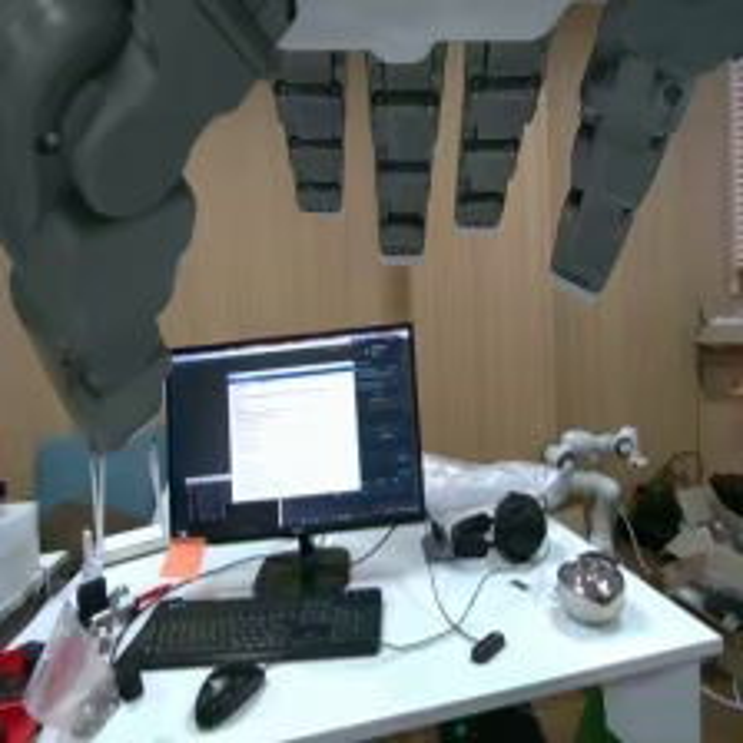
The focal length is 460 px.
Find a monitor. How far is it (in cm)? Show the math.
Position in the image: (303, 436)
Endpoints: (169, 452), (418, 436)
Span in pixels = √((418 - 169)² + (452 - 436)²) = 250 px
Actual span ≈ 53.0 cm
Depth = focal length × actual span / span in pixels = 460 × 53.0 / 250 = 97.5 cm
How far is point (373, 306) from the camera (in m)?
2.70
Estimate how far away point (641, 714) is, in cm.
71.0
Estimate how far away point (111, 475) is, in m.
2.21
